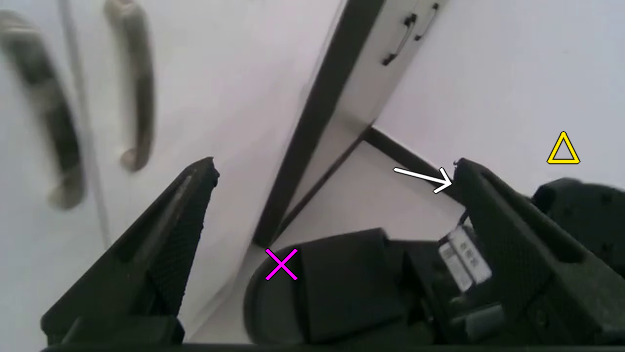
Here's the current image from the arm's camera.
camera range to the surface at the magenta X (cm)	26.4
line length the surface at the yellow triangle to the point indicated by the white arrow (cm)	32.7
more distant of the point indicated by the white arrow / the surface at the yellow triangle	point indicated by the white arrow
